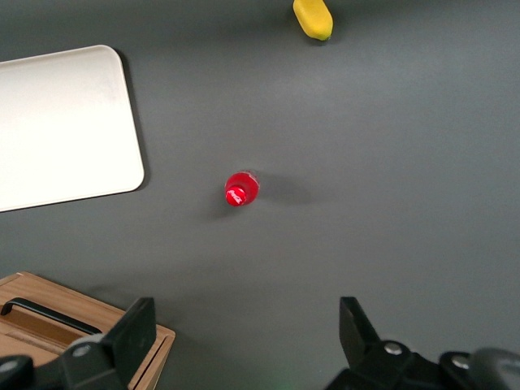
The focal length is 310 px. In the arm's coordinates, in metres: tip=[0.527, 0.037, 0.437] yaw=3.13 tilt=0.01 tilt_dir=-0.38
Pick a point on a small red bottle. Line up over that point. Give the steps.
Small red bottle: pixel (241, 188)
Going straight down, the gripper lands at: (263, 193)
Offset right in the picture ≈ -0.024 m
Offset up in the picture ≈ 0.029 m
Picture right, in the arm's axes = (cos(yaw), sin(yaw)) = (cos(3.13), sin(3.13)) = (-1.000, 0.012)
Picture up, in the arm's axes = (-sin(yaw), cos(yaw)) = (-0.012, -1.000)
Move = offset right * picture right + offset up * picture up = -0.024 * (-1.000, 0.012) + 0.029 * (-0.012, -1.000) = (0.024, -0.029) m
Target = tip + move = (0.527, 0.037) + (0.024, -0.029) = (0.551, 0.008) m
Length of the move = sqrt(0.024^2 + (-0.029)^2) = 0.038 m
Lined up to begin with (within 0.02 m)? 0.038 >= 0.02, so no
